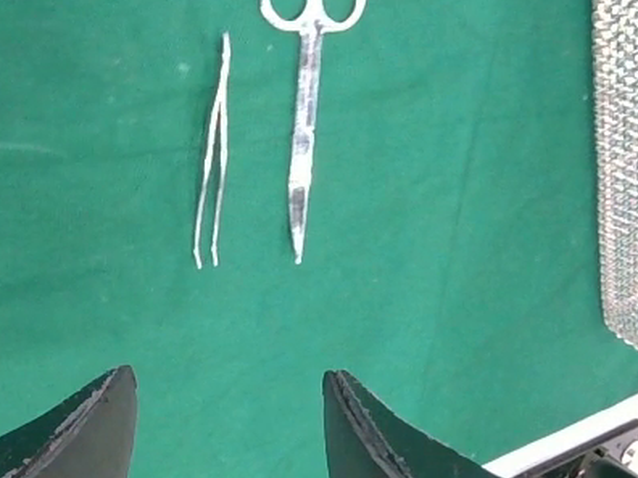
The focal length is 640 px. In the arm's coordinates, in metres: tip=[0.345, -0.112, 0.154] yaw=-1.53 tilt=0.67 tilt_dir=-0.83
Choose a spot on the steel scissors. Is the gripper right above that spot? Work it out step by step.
Steel scissors: at (311, 23)
Going straight down, the gripper lands at: (70, 216)
Offset right in the image ≈ 0.113 m
Offset up in the image ≈ 0.068 m
Image right, in the arm's axes = (cos(yaw), sin(yaw)) = (cos(-1.53), sin(-1.53)) = (0.041, -0.999)
Image up, in the arm's axes = (-sin(yaw), cos(yaw)) = (0.999, 0.041)
Move = offset right × image right + offset up × image up = 0.113 × (0.041, -0.999) + 0.068 × (0.999, 0.041) = (0.073, -0.110) m
Goal = tip + move = (0.345, -0.112) + (0.073, -0.110) = (0.418, -0.222) m
Length of the move = √(0.073² + (-0.110)²) = 0.132 m
Lined up (within 0.02 m)? 0.132 ≥ 0.02, so no
